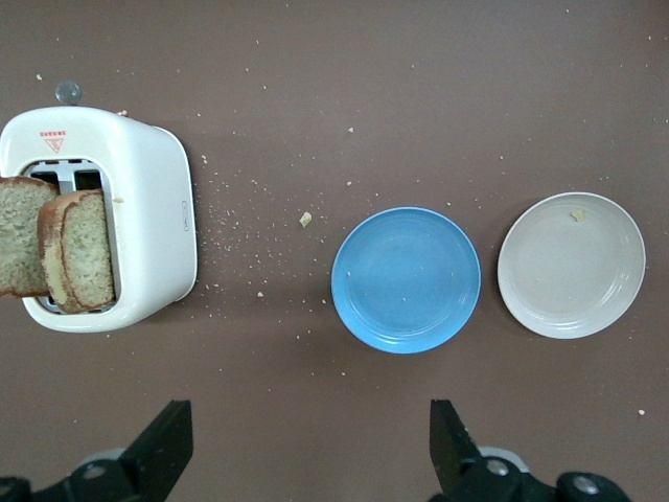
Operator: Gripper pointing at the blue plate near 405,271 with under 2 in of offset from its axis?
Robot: No.
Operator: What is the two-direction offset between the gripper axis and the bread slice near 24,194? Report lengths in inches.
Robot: 10.6 in to the left and 3.9 in up.
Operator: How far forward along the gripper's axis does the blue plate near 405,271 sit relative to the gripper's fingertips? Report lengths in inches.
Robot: Approximately 15.4 in.
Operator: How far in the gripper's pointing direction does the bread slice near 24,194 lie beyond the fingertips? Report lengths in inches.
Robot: Approximately 8.0 in.
